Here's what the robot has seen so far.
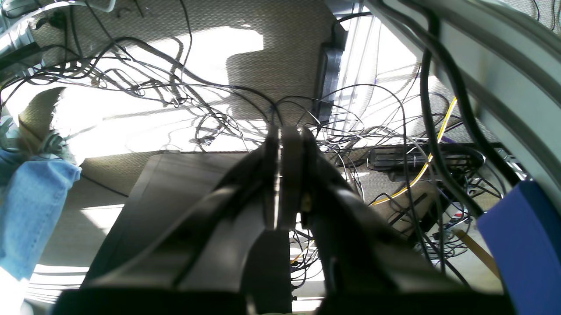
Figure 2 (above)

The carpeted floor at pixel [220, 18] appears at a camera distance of 21 inches.
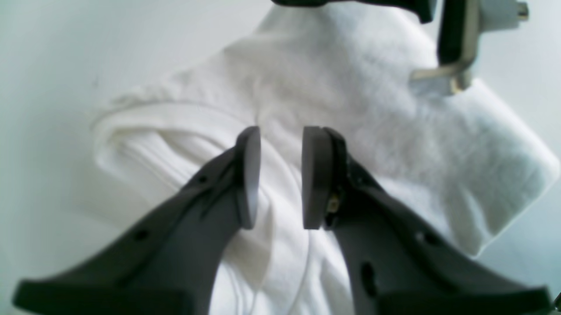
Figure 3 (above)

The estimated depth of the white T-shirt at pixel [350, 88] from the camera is 7 inches.
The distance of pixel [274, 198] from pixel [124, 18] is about 9 inches.
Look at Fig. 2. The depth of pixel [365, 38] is 22 inches.
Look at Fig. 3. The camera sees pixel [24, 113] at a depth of 9 inches.
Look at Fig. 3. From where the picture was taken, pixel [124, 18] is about 9 inches away.
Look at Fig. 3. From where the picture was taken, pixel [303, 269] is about 7 inches away.
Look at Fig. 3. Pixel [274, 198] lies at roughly 7 inches from the camera.
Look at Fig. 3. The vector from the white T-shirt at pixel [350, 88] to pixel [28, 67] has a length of 12 inches.
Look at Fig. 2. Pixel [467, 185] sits 34 inches from the camera.
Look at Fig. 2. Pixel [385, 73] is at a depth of 24 inches.
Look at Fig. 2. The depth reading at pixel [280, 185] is 4 inches.
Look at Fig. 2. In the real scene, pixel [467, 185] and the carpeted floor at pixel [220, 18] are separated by 38 inches, point to point.
